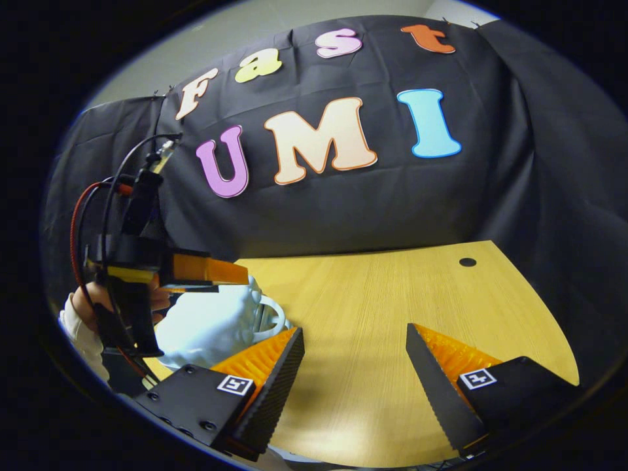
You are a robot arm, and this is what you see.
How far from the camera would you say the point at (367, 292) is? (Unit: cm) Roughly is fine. 56 centimeters.
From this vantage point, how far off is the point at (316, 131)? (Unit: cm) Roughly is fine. 71 centimeters.
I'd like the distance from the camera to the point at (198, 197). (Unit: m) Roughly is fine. 0.99 meters.
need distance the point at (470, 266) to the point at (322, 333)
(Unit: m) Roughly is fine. 0.49 meters.
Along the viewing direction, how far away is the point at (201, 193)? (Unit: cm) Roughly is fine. 98 centimeters.
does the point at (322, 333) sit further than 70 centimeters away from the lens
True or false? False.
